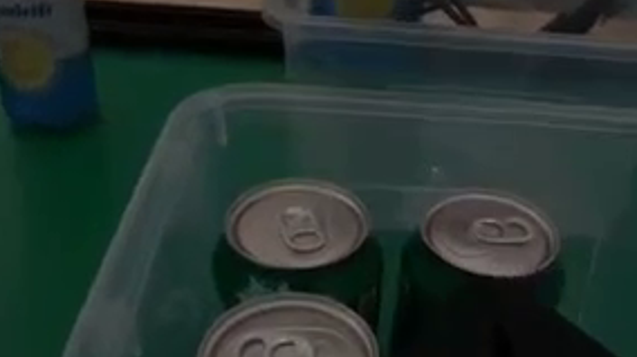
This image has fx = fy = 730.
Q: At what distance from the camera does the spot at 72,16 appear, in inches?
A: It's 20.6 inches away.
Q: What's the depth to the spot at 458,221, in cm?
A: I'd say 28.1 centimeters.
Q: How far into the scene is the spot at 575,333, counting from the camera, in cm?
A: Roughly 8.1 centimeters.
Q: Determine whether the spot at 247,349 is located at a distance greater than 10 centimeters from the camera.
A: yes
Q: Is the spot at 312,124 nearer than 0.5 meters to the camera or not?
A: yes
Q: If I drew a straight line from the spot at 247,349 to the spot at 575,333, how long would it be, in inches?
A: approx 6.0 inches
